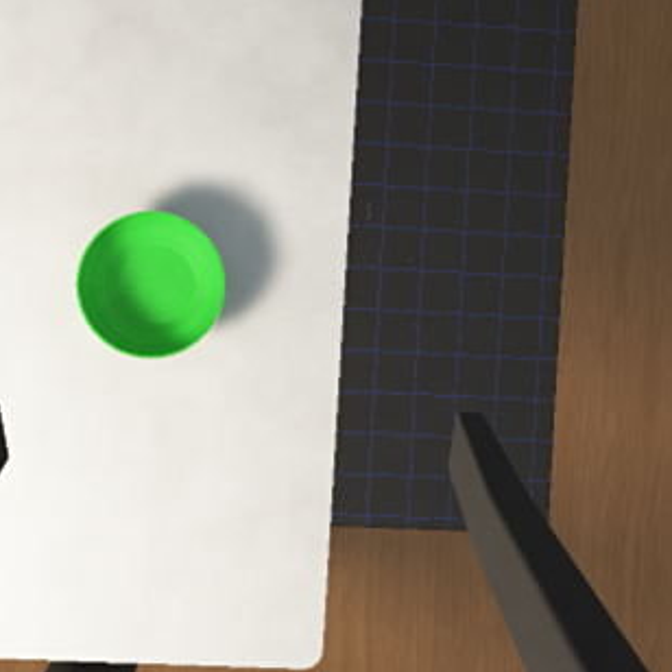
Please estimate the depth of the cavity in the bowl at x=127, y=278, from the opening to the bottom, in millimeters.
25
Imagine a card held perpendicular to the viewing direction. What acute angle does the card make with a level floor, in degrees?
9
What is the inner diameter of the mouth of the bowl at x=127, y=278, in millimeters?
89
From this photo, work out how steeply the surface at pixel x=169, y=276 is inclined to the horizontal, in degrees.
0
